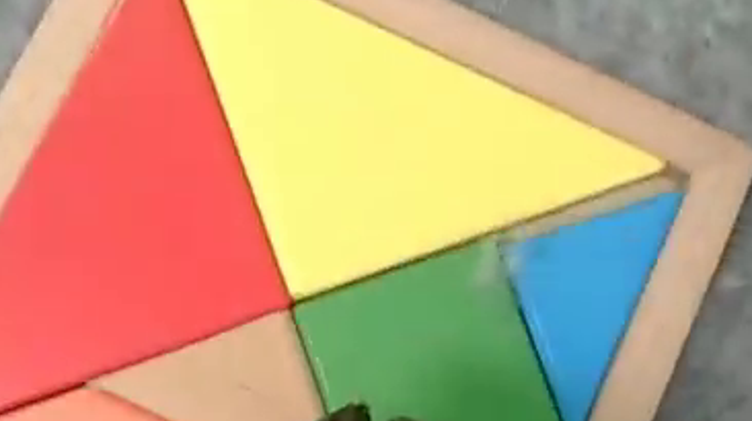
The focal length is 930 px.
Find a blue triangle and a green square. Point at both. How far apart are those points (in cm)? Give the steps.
Blue triangle: pixel (580, 276), depth: about 16.8 cm
Green square: pixel (420, 341), depth: about 16.6 cm
Gap across the image: about 3.1 cm
Depth gap = 16.8 - 16.6 = 0.2 cm
Distance = sqrt(gap across the image^2 + depth gap^2) = sqrt(3.1^2 + 0.2^2) = 3.1 cm
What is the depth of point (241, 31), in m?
0.169
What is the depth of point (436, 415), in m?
0.164
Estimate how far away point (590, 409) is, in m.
0.164
